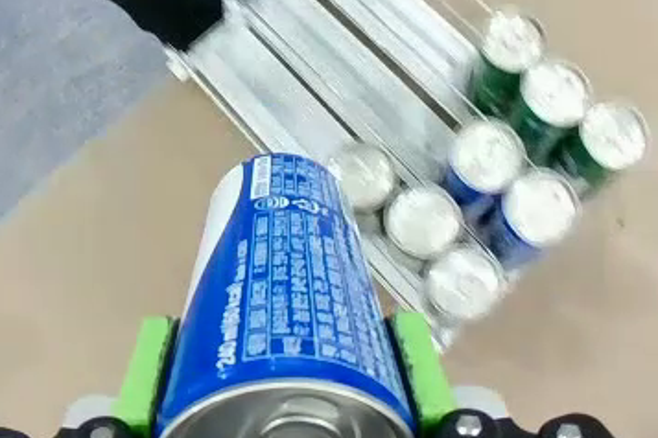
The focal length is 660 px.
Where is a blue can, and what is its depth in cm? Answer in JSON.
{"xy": [279, 330], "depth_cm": 11.3}
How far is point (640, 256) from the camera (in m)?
0.535
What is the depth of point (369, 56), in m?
0.631
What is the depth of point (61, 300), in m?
0.608
